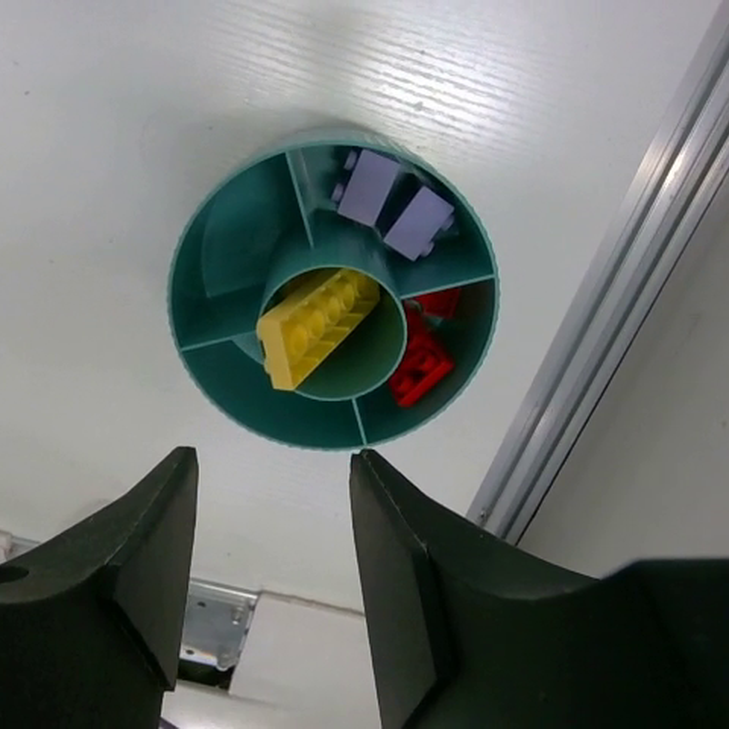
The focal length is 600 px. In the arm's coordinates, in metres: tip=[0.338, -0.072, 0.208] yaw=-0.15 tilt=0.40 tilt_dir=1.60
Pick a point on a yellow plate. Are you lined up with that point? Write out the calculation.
Yellow plate: at (316, 325)
Going straight down, the gripper lands at: (294, 308)
Offset right in the image ≈ 0.009 m
Offset up in the image ≈ -0.012 m
Image right, in the arm's axes = (cos(yaw), sin(yaw)) = (cos(-0.15), sin(-0.15)) = (0.989, -0.149)
Image up, in the arm's axes = (-sin(yaw), cos(yaw)) = (0.149, 0.989)
Move = offset right · image right + offset up · image up = 0.009 · (0.989, -0.149) + (-0.012) · (0.149, 0.989) = (0.007, -0.013) m
Target = tip + move = (0.338, -0.072) + (0.007, -0.013) = (0.345, -0.085) m
Length of the move = √(0.007² + (-0.013)²) = 0.015 m
Lined up (within 0.02 m)? 0.015 < 0.02, so yes
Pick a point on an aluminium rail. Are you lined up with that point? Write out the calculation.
Aluminium rail: at (638, 304)
Going straight down, the gripper lands at: (294, 308)
Offset right in the image ≈ 0.218 m
Offset up in the image ≈ -0.048 m
Image right, in the arm's axes = (cos(yaw), sin(yaw)) = (cos(-0.15), sin(-0.15)) = (0.989, -0.149)
Image up, in the arm's axes = (-sin(yaw), cos(yaw)) = (0.149, 0.989)
Move = offset right · image right + offset up · image up = 0.218 · (0.989, -0.149) + (-0.048) · (0.149, 0.989) = (0.208, -0.080) m
Target = tip + move = (0.338, -0.072) + (0.208, -0.080) = (0.546, -0.152) m
Length of the move = √(0.208² + (-0.080)²) = 0.223 m
Lined up (within 0.02 m)? 0.223 ≥ 0.02, so no
